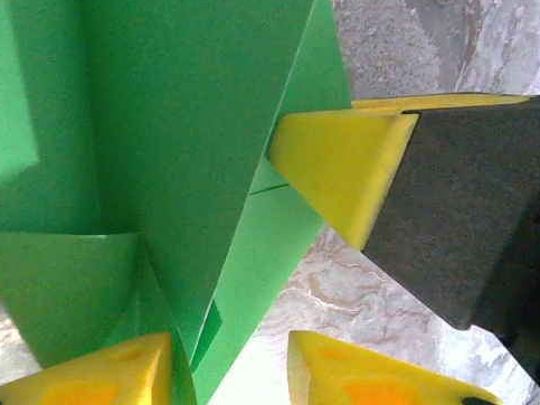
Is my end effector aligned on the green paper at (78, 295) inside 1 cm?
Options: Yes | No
No

